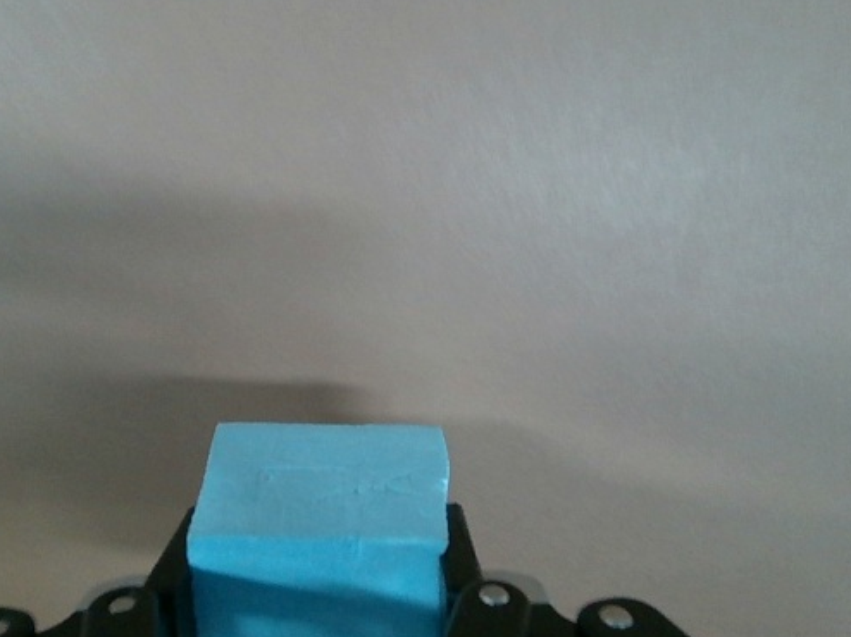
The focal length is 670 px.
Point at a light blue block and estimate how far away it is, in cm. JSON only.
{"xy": [317, 532], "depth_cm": 12.8}
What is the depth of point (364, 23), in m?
0.22
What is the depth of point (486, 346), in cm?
23.8
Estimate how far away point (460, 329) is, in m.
0.24
